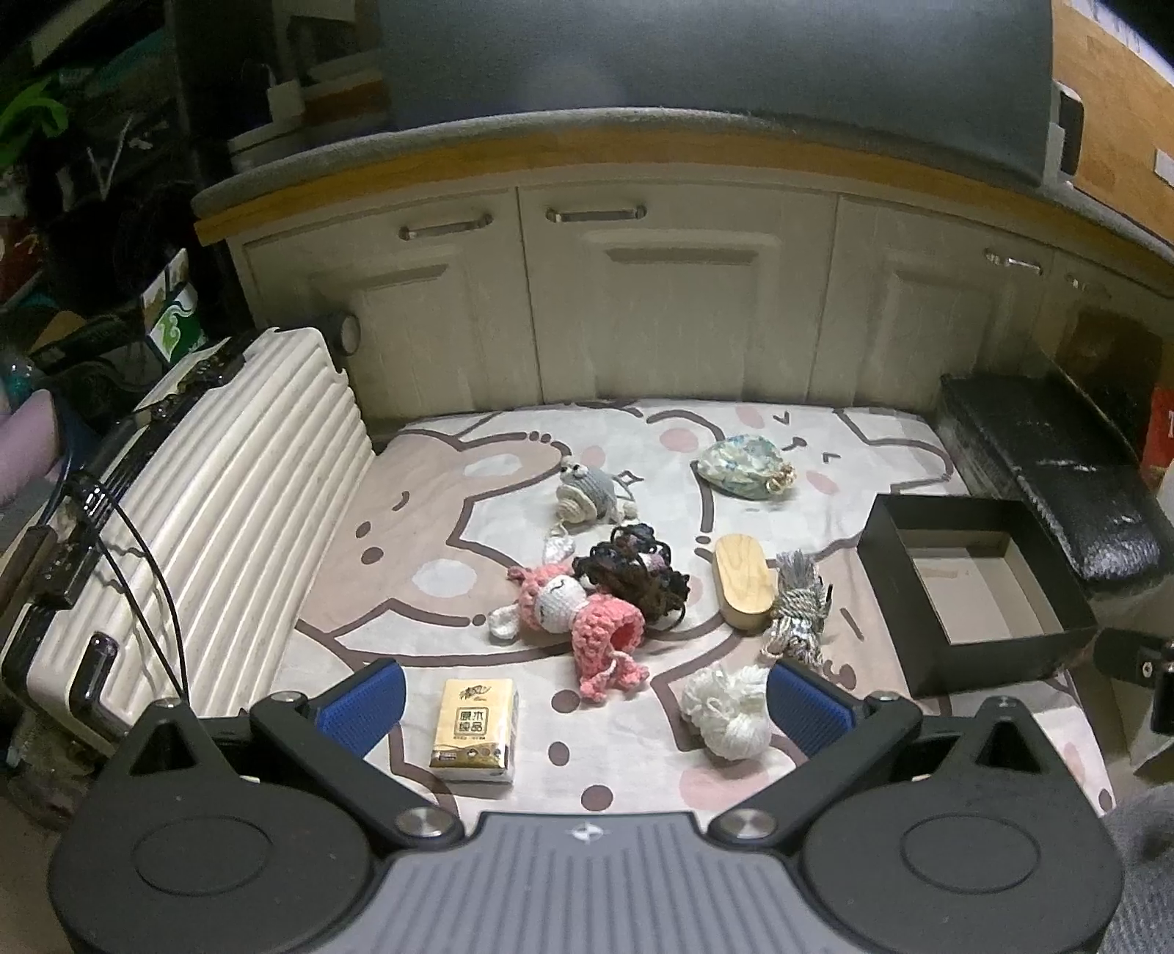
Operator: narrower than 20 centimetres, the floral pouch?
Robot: Yes
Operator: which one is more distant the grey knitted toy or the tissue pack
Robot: The grey knitted toy
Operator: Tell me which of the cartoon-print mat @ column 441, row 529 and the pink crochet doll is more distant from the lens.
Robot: The cartoon-print mat
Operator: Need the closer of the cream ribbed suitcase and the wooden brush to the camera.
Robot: The cream ribbed suitcase
